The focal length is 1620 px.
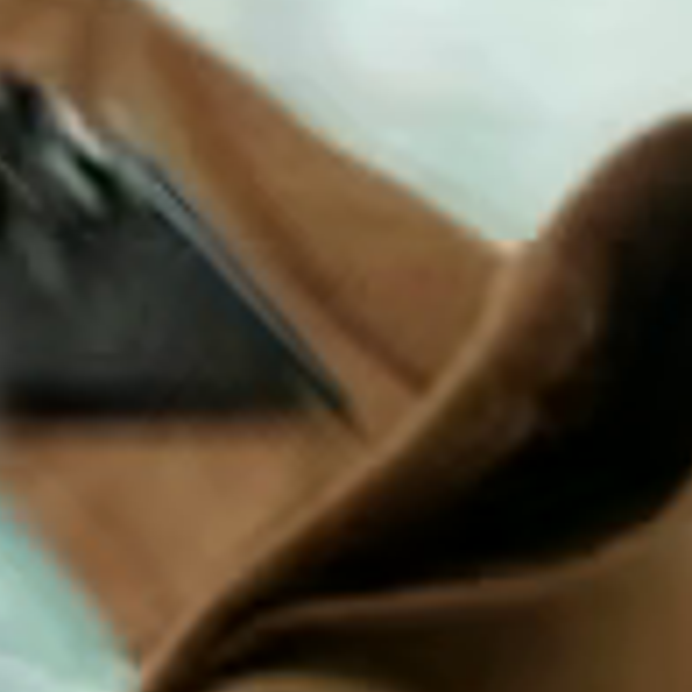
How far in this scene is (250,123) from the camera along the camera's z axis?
0.514 metres

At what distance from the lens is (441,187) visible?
0.492 metres

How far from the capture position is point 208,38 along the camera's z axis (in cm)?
53.7

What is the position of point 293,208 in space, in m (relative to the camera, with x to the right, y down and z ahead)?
(-0.016, -0.041, 0.493)

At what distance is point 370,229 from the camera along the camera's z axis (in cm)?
48.6

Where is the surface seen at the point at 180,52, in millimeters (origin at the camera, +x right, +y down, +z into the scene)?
(-55, -96, 533)

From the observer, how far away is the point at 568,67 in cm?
48.2

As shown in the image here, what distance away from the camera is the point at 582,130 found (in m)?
0.476

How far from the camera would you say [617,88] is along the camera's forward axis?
474 mm

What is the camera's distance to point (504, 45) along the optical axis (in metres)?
0.493

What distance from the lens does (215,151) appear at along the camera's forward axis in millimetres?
506

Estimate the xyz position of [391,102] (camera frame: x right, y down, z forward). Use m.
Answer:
(0.013, -0.074, 0.506)

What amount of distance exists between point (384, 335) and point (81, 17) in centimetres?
16.7
